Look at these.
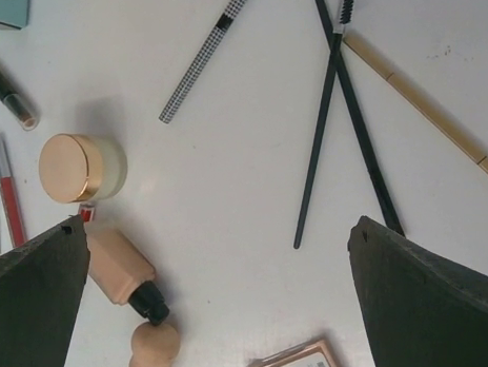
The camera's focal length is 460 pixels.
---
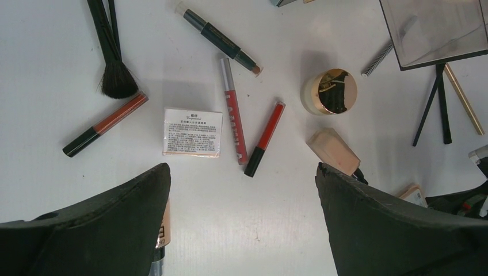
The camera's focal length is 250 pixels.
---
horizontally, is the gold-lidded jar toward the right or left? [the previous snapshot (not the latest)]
left
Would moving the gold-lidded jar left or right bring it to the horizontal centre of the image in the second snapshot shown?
left
